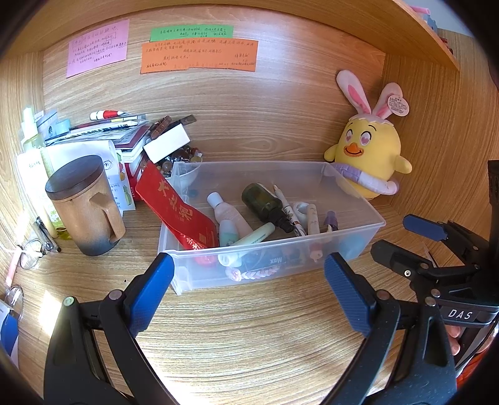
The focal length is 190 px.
### Compute the depth of the pink bottle at <224, 211> in camera coordinates. Report lengths in centimeters.
26.7 cm

### Taking depth into account, what's the distance between the red packet at <191, 226> and the pink bottle at <224, 211> in centimeters?
8.3 cm

### How long is the dark green bottle at <265, 206> in reality in centimeters?
9.3 cm

### checking depth order, the red packet at <191, 226> or the yellow chick plush nearer the camera?
the red packet

### I need the width of the dark green bottle at <265, 206>. Report lengths in centimeters.
3.8 cm

